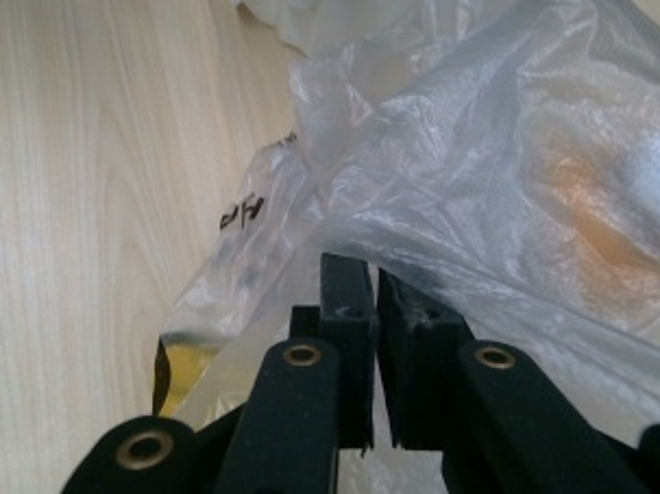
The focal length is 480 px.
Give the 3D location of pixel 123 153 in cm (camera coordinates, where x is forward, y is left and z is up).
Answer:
(26.2, 11.6, 5.2)

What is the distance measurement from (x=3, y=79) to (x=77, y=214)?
0.308ft

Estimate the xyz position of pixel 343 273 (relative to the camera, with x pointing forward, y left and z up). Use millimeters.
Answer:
(96, -3, -5)

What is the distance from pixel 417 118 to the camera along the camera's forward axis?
0.522 ft

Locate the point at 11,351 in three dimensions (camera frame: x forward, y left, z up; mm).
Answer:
(217, 148, -49)

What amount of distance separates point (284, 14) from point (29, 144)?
0.164 m

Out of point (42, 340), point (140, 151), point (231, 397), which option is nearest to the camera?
point (231, 397)

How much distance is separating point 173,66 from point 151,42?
0.022m

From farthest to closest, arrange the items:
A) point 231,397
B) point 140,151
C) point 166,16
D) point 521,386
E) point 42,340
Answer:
point 166,16, point 140,151, point 42,340, point 231,397, point 521,386

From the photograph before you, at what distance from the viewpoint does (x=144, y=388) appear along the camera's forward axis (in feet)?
0.737

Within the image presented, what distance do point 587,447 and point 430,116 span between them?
0.123 meters

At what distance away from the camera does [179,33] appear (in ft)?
0.978

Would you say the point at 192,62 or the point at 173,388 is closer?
the point at 173,388

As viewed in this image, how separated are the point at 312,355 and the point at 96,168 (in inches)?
8.99

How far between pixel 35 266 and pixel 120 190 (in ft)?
0.186

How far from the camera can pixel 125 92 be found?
275 mm

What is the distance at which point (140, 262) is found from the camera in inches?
9.61

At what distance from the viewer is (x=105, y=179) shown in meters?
0.255

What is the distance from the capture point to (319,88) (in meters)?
0.210

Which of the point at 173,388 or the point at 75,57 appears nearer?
the point at 173,388

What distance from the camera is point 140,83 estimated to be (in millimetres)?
279

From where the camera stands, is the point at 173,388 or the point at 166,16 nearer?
the point at 173,388

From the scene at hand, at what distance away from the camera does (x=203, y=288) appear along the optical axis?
233 millimetres
